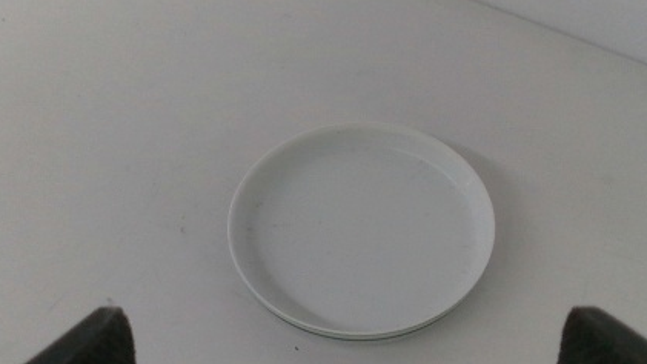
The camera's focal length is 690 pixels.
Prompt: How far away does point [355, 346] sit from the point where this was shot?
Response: 46.2 cm

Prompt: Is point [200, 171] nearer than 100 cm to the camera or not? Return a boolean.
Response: True

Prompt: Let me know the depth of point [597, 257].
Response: 49.5 cm

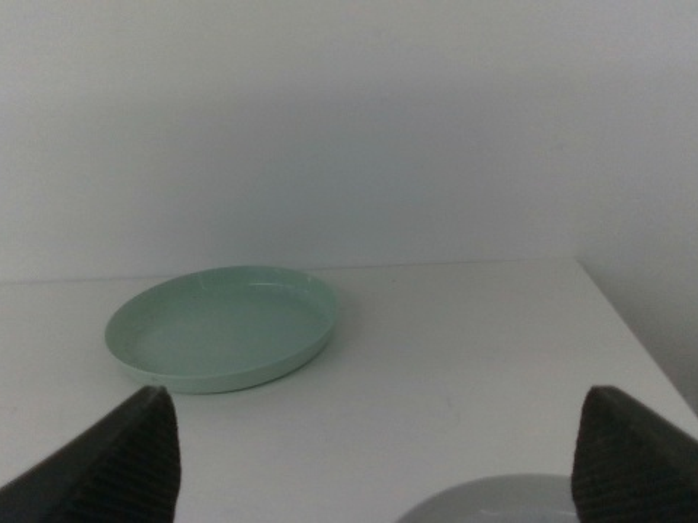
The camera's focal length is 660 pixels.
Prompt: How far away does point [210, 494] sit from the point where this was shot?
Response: 37.4 cm

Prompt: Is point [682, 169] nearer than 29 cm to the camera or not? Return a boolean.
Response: False

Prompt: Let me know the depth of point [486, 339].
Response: 52.5 cm

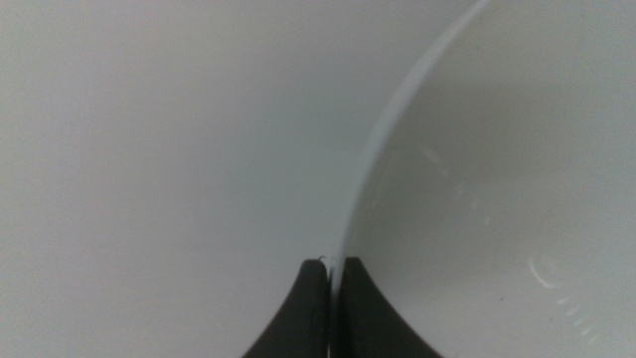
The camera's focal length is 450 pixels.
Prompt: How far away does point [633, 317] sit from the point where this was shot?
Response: 15.2 cm

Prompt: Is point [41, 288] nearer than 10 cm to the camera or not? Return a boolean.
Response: False

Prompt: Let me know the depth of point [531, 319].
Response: 15.0 cm

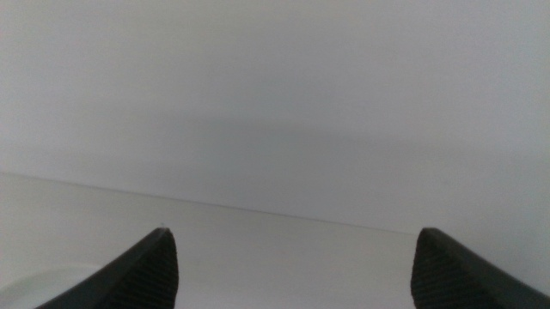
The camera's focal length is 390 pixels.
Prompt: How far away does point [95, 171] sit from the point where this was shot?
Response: 70.5 cm

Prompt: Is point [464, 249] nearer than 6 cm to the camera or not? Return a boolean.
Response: False

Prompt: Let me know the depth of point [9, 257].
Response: 53.3 cm

